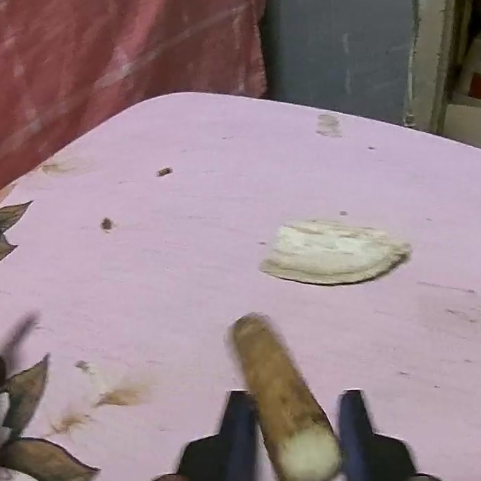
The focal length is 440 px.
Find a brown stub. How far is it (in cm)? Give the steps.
Pixel: (283, 400)
Endpoints: (256, 411), (311, 392)
Size in pixels = √((311 - 256)² + (411 - 392)²) = 58 px
True size ≈ 1.6 cm
Distance = focal length · true size / size in pixels = 440 · 1.6 / 58 = 12.1 cm
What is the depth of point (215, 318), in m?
0.155
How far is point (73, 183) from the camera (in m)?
0.221
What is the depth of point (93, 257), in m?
0.180
